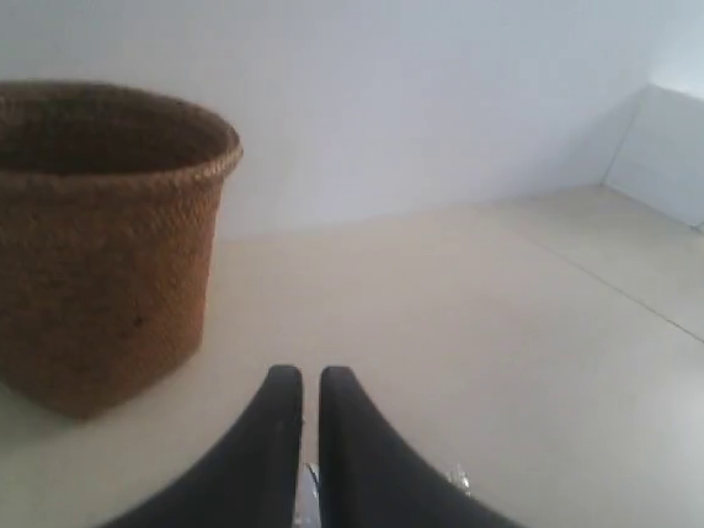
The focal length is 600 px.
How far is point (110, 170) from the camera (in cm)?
63.0
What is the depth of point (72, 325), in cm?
47.3
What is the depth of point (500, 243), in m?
0.913
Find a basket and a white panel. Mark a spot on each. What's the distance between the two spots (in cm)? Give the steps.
Basket: at (78, 245), depth ≈ 43.1 cm
White panel: at (667, 147), depth ≈ 109.0 cm
Difference in the image plane ≈ 81.4 cm
Depth difference = 109.0 − 43.1 = 65.9 cm
Distance = √(difference in the image plane² + depth difference²) = √(81.4² + 65.9²) = 104.7 cm
